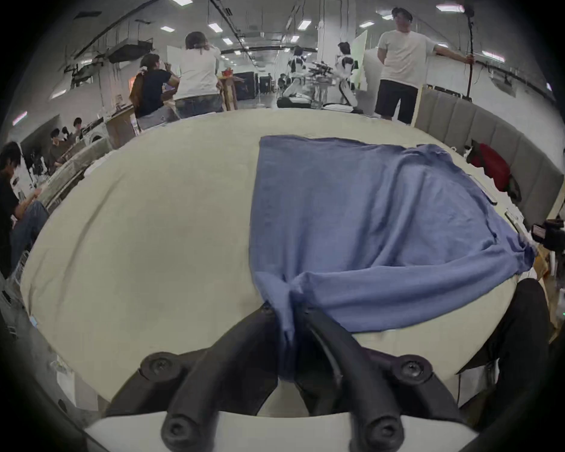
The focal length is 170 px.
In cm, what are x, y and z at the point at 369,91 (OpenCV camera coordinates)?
(163.2, -254.8, 228.0)

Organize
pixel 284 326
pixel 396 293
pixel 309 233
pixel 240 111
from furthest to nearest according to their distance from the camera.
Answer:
pixel 240 111
pixel 309 233
pixel 396 293
pixel 284 326

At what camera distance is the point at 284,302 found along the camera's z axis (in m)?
0.104

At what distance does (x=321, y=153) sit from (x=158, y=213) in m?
0.301

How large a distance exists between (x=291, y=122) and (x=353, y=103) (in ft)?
8.957

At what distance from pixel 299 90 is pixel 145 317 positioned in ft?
13.493

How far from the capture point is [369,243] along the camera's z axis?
0.157 m

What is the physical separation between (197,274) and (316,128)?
0.538 m

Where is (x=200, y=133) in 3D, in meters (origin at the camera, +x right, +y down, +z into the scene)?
(-0.279, -0.312, 0.484)

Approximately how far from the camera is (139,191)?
242 millimetres

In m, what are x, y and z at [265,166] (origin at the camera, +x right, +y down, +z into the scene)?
(-0.028, -0.101, 0.278)

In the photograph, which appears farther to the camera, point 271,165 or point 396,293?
point 271,165

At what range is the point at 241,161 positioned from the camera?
298mm

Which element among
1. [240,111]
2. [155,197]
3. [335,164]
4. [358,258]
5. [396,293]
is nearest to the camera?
[396,293]

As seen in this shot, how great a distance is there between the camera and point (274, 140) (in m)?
0.361

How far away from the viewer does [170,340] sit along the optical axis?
0.096 metres

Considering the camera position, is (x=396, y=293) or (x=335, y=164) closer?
(x=396, y=293)

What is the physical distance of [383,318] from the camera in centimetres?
10.7

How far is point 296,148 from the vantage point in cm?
32.9

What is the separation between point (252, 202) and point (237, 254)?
0.253 ft

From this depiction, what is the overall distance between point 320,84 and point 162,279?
409.1cm

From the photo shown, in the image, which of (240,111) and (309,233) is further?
(240,111)

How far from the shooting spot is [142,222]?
186 millimetres
